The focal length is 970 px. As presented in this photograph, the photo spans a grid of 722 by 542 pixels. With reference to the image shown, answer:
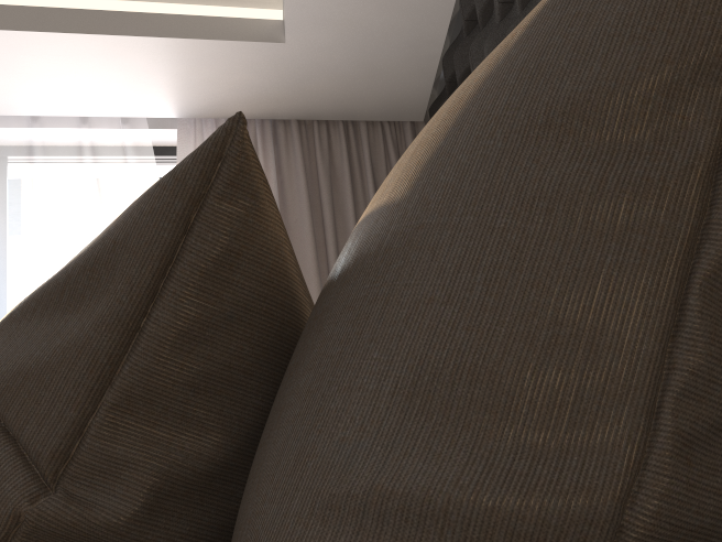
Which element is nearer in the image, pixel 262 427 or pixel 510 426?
pixel 510 426

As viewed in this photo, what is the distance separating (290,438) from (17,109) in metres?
3.32

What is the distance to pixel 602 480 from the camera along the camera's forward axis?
40 centimetres

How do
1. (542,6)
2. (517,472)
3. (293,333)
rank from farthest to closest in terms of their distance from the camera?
(293,333) → (542,6) → (517,472)

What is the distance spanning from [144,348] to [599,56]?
12.5 inches

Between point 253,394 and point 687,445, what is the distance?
304 mm

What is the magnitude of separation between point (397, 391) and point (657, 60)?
20cm

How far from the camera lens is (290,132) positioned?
12.6ft

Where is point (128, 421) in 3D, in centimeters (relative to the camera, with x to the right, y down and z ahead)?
(-13, 9, 61)

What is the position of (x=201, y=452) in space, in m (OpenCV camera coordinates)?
(-0.09, 0.11, 0.62)

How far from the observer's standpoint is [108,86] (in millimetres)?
3458

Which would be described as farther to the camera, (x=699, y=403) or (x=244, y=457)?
(x=244, y=457)

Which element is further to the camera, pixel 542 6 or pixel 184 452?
pixel 184 452

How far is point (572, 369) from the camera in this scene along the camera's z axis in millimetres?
419

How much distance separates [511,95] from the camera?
491mm

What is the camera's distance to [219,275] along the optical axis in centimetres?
61

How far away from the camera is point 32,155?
362 centimetres

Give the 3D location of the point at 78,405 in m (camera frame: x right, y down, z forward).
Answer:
(-0.16, 0.08, 0.61)

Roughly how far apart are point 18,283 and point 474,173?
10.4 feet

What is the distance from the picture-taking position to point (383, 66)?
350cm

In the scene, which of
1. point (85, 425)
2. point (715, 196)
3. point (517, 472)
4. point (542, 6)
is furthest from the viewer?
point (85, 425)

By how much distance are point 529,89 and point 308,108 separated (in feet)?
10.9

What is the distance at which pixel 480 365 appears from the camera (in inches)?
17.0
